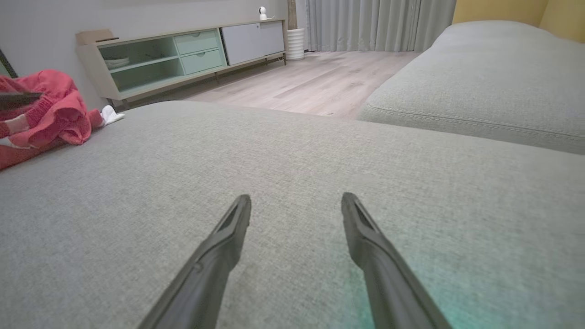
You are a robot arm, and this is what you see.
From the viewpoint of this photo, the floor @ (311, 86) is 184.9 centimeters away.
The z-distance from the camera to point (509, 276) is 8.7 centimeters.
The distance of the floor @ (311, 86) from point (132, 254) is about 193.4 centimeters.
A string stretched from point (92, 97) to point (509, 276) would measure 236.1 centimeters.
Point (532, 67) lies at a distance from point (77, 28) of about 238.1 centimeters.
The estimated depth of point (99, 47) from the camera is 139.9 centimeters.
The camera is separated from point (77, 28) by 146.5 centimeters.
